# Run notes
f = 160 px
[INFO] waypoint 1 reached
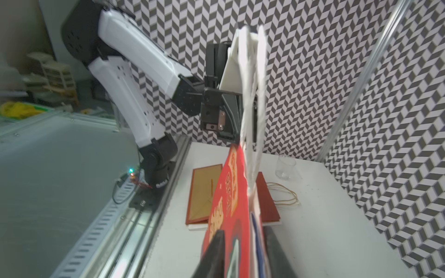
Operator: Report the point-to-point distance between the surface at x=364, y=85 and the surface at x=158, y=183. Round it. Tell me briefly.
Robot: roughly 0.88 m
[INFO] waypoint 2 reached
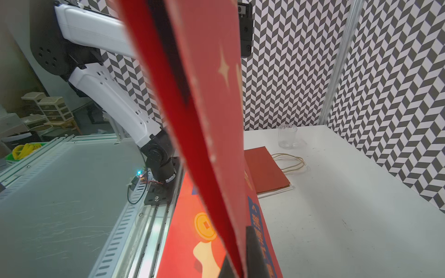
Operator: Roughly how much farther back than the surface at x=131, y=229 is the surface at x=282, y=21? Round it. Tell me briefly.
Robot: by 0.26 m
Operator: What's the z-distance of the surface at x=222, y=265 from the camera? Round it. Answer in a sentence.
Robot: It's roughly 0.07 m from the lens.
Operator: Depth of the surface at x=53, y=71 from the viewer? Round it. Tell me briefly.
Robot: About 0.31 m from the camera.
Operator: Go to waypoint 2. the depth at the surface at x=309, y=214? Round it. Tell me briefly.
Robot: 0.41 m or so.
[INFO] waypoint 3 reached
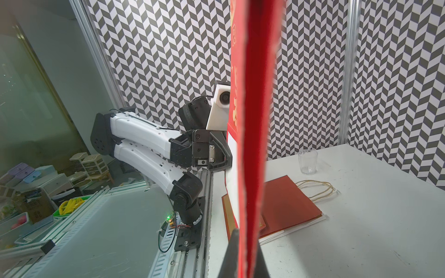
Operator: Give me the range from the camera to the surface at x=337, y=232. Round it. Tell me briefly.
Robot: About 0.39 m from the camera.
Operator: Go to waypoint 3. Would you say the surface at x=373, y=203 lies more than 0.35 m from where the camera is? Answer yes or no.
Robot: Yes.
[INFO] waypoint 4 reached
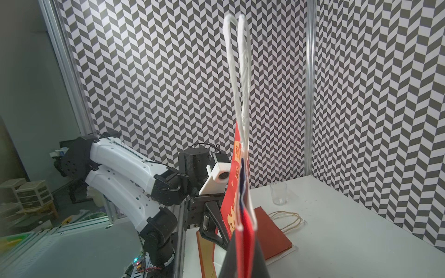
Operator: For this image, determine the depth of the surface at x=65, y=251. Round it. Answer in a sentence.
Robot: It's 0.52 m away.
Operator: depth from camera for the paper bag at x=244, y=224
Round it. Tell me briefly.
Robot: 0.07 m.
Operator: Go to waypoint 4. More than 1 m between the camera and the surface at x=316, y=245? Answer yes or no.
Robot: No.
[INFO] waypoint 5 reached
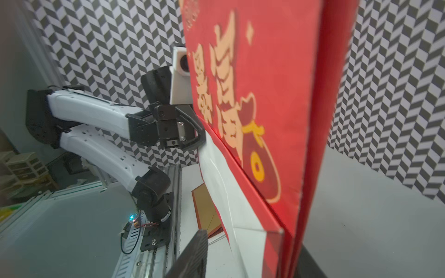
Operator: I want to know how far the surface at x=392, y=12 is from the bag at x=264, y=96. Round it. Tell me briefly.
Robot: roughly 0.68 m
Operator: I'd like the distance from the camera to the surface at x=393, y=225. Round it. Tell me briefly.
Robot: Roughly 0.39 m.
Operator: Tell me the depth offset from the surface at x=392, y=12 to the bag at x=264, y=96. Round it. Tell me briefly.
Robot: Estimated -0.39 m.
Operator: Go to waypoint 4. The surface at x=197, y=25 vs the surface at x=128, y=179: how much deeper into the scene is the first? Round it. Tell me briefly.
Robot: 0.22 m.
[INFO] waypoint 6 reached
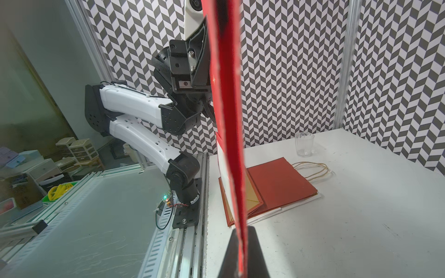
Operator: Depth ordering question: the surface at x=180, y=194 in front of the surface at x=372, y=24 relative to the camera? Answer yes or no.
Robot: Yes.
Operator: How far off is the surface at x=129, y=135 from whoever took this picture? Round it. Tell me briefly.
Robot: 0.42 m, roughly.
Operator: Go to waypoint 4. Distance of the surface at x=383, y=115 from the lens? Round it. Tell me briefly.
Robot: Maybe 0.51 m.
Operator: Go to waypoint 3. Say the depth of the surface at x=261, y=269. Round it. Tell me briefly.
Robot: About 0.06 m from the camera.
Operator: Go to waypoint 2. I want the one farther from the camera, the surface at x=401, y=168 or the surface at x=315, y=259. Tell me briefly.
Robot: The surface at x=401, y=168.
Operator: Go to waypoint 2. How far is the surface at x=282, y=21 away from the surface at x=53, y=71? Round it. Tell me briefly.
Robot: Looks like 0.72 m.
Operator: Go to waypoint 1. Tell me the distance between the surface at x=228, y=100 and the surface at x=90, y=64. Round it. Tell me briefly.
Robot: About 0.33 m apart.
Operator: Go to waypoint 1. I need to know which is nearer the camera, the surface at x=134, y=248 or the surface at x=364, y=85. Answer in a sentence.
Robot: The surface at x=134, y=248 sits closer.
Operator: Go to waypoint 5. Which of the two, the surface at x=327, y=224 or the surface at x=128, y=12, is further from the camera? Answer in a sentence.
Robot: The surface at x=128, y=12 is further away.
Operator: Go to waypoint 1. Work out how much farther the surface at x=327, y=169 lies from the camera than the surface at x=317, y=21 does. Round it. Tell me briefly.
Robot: 0.22 m farther.
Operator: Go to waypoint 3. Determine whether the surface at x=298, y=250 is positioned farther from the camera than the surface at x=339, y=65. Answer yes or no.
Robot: No.
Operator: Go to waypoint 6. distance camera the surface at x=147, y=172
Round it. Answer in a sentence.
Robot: I'd estimate 0.67 m.
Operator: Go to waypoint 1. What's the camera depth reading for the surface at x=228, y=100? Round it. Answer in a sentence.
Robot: The depth is 0.22 m.
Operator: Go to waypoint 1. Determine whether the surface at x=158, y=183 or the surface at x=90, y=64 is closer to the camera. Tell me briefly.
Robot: The surface at x=90, y=64, I think.
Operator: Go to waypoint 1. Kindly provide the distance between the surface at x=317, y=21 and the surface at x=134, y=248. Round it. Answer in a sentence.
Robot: It's about 0.87 m.
